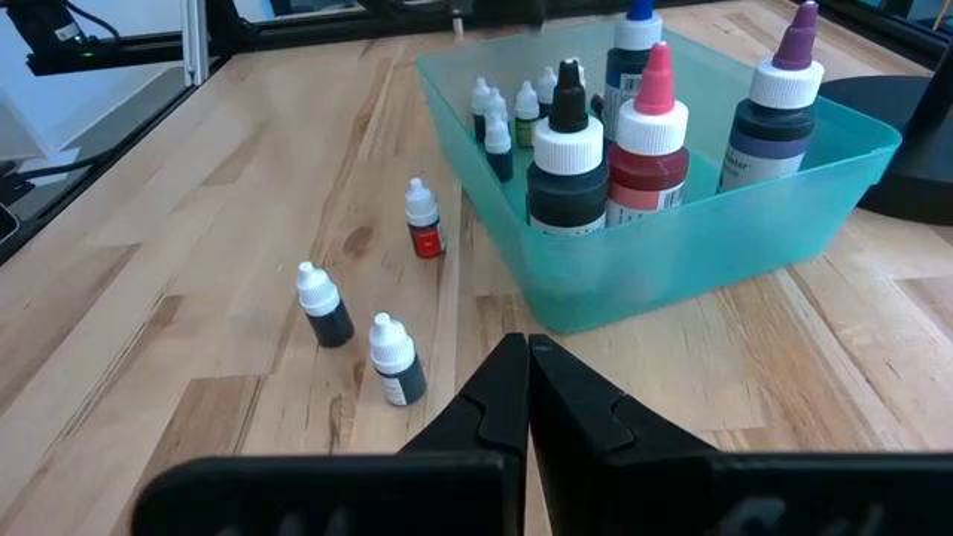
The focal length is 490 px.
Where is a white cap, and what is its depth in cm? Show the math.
Position in the image: (392, 343)
Opposite edges: (392, 319), (392, 374)
Span in pixels = 374 − 319 = 55 px
Physical span ≈ 2.3 cm
Distance = focal length × physical span ÷ span in pixels = 490 × 2.3 ÷ 55 = 20.5 cm
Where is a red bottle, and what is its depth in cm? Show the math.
Position in the image: (646, 151)
Opposite edges: (617, 133), (684, 133)
Span in pixels = 684 − 617 = 67 px
Physical span ≈ 2.6 cm
Distance = focal length × physical span ÷ span in pixels = 490 × 2.6 ÷ 67 = 19.0 cm
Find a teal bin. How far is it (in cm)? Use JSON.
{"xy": [600, 276], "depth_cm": 20.7}
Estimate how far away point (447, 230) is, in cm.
31.1
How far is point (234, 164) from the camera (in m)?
0.408
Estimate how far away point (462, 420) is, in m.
0.066
